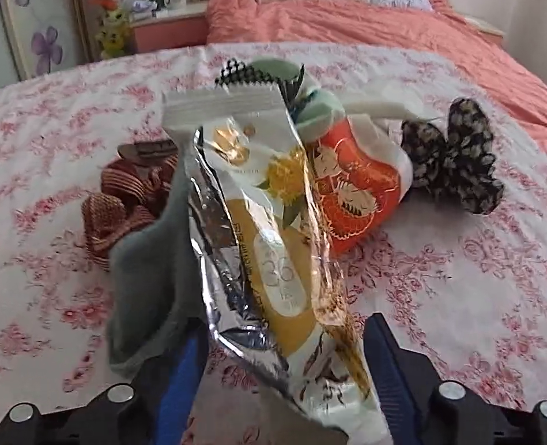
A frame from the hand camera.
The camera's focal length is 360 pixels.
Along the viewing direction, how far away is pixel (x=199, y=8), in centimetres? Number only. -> 168.4
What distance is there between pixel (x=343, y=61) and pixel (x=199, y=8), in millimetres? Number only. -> 1708
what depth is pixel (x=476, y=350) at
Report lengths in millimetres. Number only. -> 146
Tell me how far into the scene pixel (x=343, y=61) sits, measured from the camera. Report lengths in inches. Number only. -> 15.1
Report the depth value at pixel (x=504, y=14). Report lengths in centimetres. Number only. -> 210.0
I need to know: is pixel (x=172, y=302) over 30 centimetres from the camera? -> No.
